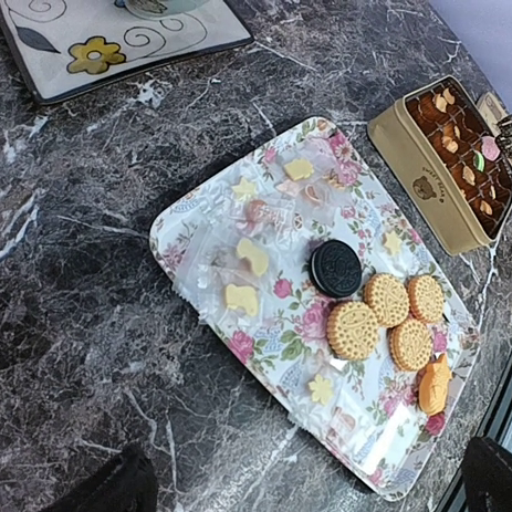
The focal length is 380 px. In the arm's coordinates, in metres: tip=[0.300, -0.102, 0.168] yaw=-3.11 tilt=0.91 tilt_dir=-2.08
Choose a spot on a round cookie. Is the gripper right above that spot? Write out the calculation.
Round cookie: pixel (384, 292)
Going straight down, the gripper lands at: (175, 421)
Offset right in the image ≈ 0.168 m
Offset up in the image ≈ 0.103 m
Image right, in the arm's axes = (cos(yaw), sin(yaw)) = (cos(-3.11), sin(-3.11)) = (-1.000, -0.032)
Image up, in the arm's axes = (-sin(yaw), cos(yaw)) = (0.032, -1.000)
Move = offset right × image right + offset up × image up = 0.168 × (-1.000, -0.032) + 0.103 × (0.032, -1.000) = (-0.165, -0.108) m
Target = tip + move = (0.300, -0.102) + (-0.165, -0.108) = (0.135, -0.210) m
Length of the move = √((-0.165)² + (-0.108)²) = 0.197 m
Lined up (within 0.02 m)? 0.197 ≥ 0.02, so no
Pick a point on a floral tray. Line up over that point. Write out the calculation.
Floral tray: pixel (372, 425)
Going straight down, the gripper lands at: (175, 421)
Offset right in the image ≈ 0.160 m
Offset up in the image ≈ -0.010 m
Image right, in the arm's axes = (cos(yaw), sin(yaw)) = (cos(-3.11), sin(-3.11)) = (-1.000, -0.032)
Image up, in the arm's axes = (-sin(yaw), cos(yaw)) = (0.032, -1.000)
Move = offset right × image right + offset up × image up = 0.160 × (-1.000, -0.032) + (-0.010) × (0.032, -1.000) = (-0.160, 0.005) m
Target = tip + move = (0.300, -0.102) + (-0.160, 0.005) = (0.140, -0.097) m
Length of the move = √((-0.160)² + 0.005²) = 0.160 m
Already lined up (within 0.02 m)? 0.160 ≥ 0.02, so no
